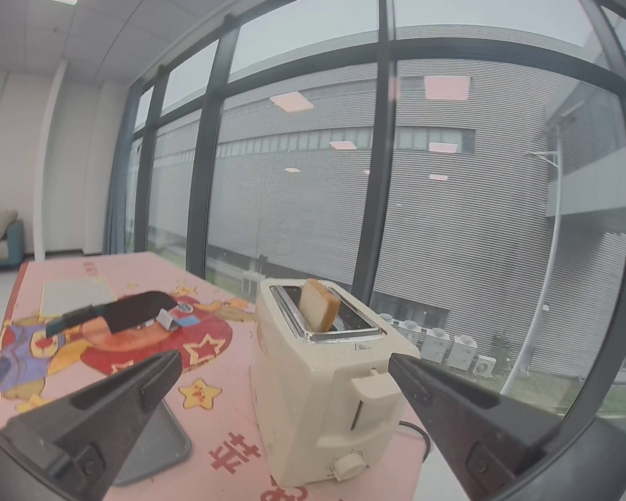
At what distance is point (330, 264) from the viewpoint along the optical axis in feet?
4.114

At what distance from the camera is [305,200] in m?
1.317

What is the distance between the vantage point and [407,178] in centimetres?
102.8

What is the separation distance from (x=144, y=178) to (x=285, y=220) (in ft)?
7.676

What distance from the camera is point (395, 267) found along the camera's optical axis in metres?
1.082

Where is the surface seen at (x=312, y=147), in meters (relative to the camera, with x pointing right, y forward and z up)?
(0.005, 1.271, 0.615)

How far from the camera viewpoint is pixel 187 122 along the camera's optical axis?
188.5 cm

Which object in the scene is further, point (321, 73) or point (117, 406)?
point (321, 73)

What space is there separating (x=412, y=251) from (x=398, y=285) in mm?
180

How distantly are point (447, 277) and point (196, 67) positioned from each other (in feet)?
9.622

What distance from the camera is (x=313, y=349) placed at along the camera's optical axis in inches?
7.29

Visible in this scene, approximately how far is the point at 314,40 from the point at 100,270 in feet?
5.873

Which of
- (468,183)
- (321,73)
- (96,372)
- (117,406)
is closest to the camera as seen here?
(117,406)

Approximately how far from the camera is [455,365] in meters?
0.945

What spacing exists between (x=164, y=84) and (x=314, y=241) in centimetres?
306.7

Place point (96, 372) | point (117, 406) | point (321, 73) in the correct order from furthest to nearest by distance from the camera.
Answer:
point (321, 73) → point (96, 372) → point (117, 406)

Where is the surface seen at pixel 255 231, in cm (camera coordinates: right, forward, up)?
(-40.5, 153.1, 13.3)

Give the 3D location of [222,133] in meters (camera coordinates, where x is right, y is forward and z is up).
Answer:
(-0.751, 1.666, 1.003)

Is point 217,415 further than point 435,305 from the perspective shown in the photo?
No

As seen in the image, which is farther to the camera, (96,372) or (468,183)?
(468,183)

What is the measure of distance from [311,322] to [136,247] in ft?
10.878

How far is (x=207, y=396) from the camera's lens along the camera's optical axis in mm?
267

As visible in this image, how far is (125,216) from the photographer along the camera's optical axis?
2.644 m
